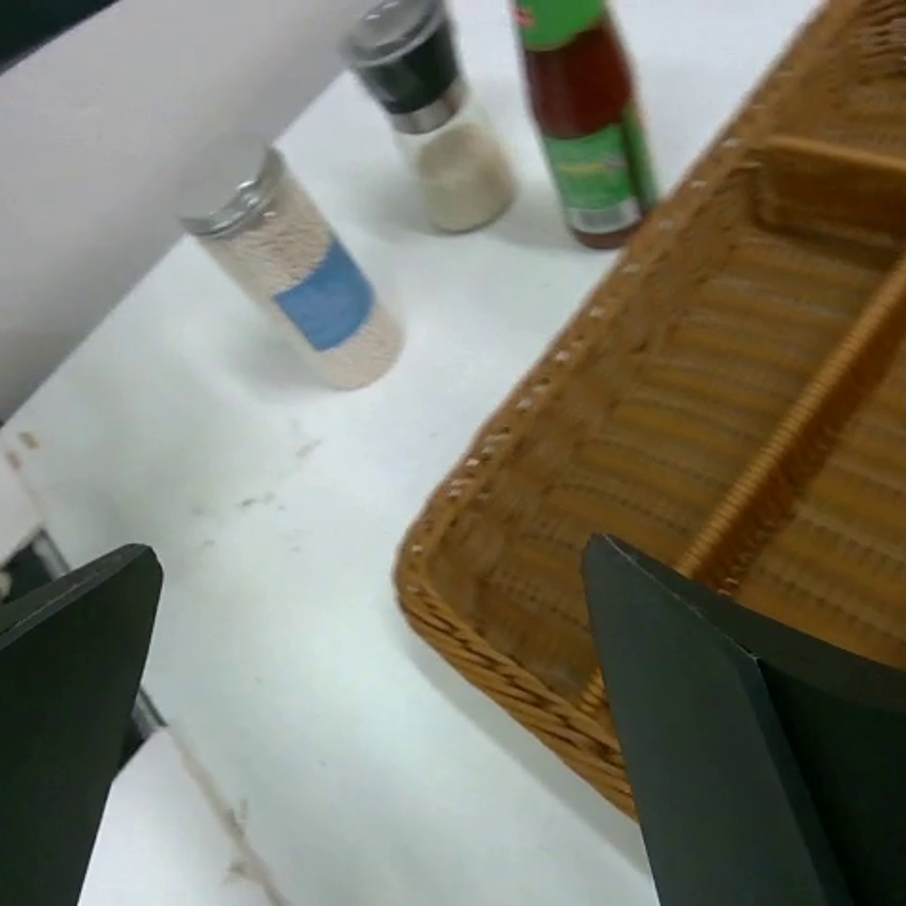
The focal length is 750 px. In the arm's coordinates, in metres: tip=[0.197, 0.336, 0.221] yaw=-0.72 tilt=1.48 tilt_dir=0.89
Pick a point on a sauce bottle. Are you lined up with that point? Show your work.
Sauce bottle: at (576, 70)
Going straight down, the gripper lands at: (556, 724)
Offset right in the picture ≈ 0.063 m
Offset up in the picture ≈ 0.266 m
Picture right, in the arm's axes = (cos(yaw), sin(yaw)) = (cos(-0.72), sin(-0.72)) = (0.752, -0.659)
Picture up, in the arm's axes = (-sin(yaw), cos(yaw)) = (0.659, 0.752)
Move = offset right × picture right + offset up × picture up = 0.063 × (0.752, -0.659) + 0.266 × (0.659, 0.752) = (0.223, 0.159) m
New position = tip + move = (0.197, 0.336) + (0.223, 0.159) = (0.420, 0.495) m
Length of the move = √(0.223² + 0.159²) = 0.274 m
Lined up (within 0.02 m)? 0.274 ≥ 0.02, so no
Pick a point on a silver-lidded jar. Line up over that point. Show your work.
Silver-lidded jar: at (246, 206)
Going straight down, the gripper lands at: (556, 724)
Offset right in the picture ≈ -0.093 m
Offset up in the picture ≈ 0.228 m
Picture right, in the arm's axes = (cos(yaw), sin(yaw)) = (cos(-0.72), sin(-0.72)) = (0.752, -0.659)
Picture up, in the arm's axes = (-sin(yaw), cos(yaw)) = (0.659, 0.752)
Move = offset right × picture right + offset up × picture up = -0.093 × (0.752, -0.659) + 0.228 × (0.659, 0.752) = (0.080, 0.233) m
New position = tip + move = (0.197, 0.336) + (0.080, 0.233) = (0.277, 0.569) m
Length of the move = √(0.080² + 0.233²) = 0.246 m
Already lined up (within 0.02 m)? 0.246 ≥ 0.02, so no
